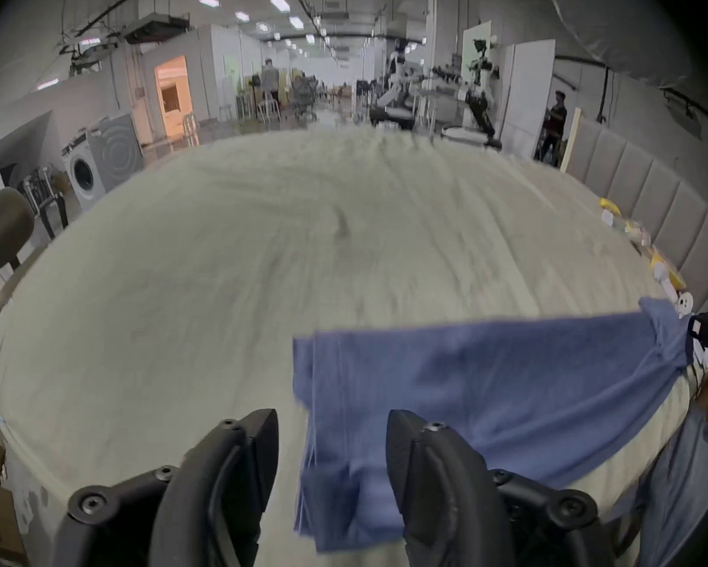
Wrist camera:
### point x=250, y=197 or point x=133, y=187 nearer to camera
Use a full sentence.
Point x=250, y=197 and point x=133, y=187 differ in depth, and the closer of them is point x=250, y=197.

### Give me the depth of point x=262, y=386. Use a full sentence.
From the look of it, point x=262, y=386 is 15.3 centimeters from the camera.

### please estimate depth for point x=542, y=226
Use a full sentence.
Seen from the camera, point x=542, y=226 lies at a depth of 37.7 centimeters.

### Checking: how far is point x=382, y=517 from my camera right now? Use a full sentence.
The camera sees point x=382, y=517 at a depth of 10.4 centimeters.

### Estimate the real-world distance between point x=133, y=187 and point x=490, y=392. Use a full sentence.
A string stretched from point x=133, y=187 to point x=490, y=392 would measure 89.9 centimeters.

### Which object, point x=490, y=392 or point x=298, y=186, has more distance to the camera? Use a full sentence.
In this photo, of point x=490, y=392 and point x=298, y=186, the more distant one is point x=298, y=186.

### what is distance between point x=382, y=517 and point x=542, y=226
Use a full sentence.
Going straight from point x=382, y=517 to point x=542, y=226 covers 49.8 centimeters.

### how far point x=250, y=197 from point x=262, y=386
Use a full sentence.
The distance separating point x=250, y=197 and point x=262, y=386 is roughly 32.0 centimeters.

